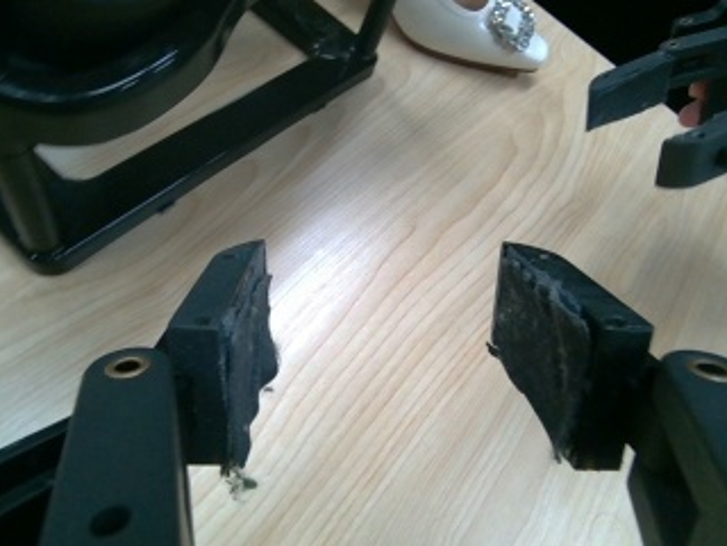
Estimate how far from the lens the spot at pixel <264, 158> is.
=> Approx. 29.3 centimeters
What's the camera depth reading for the spot at pixel <464, 392>?
=> Approx. 26.4 centimeters
I want the one farther from the camera, the spot at pixel <3, 78> or the spot at pixel <341, 460>.
=> The spot at pixel <341, 460>
camera to the spot at pixel <494, 481> distance pls
=> Approx. 24.6 centimeters
Could you work out the distance between the spot at pixel <494, 481> and the spot at pixel <264, 158>?
=> Approx. 21.6 centimeters
Tell me how far it is between the spot at pixel <464, 392> and the spot at pixel <3, 78>.
=> Approx. 23.6 centimeters
Checking: how far is the spot at pixel <196, 260> from my camera right now?
=> Approx. 24.6 centimeters
How far off is the spot at pixel <3, 242> from whoever took this picture?
=> Approx. 21.6 centimeters
